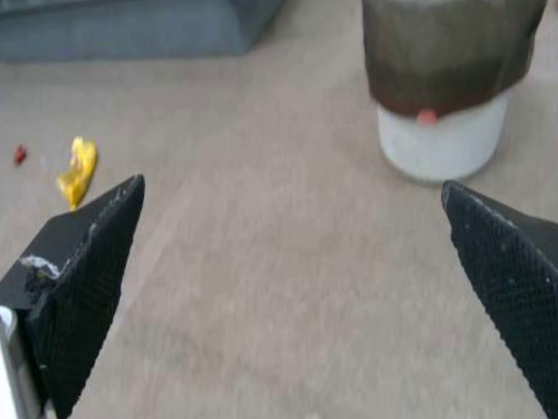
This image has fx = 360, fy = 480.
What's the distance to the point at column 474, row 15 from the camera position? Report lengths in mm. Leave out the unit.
459
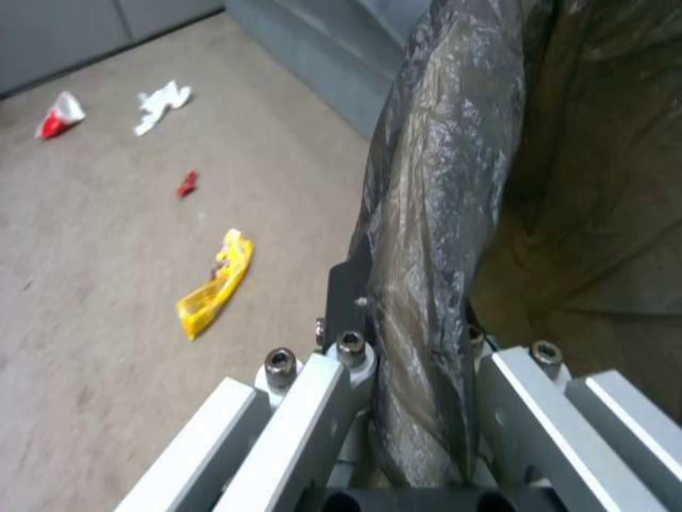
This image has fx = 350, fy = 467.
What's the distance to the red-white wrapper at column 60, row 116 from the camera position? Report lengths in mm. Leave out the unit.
1083
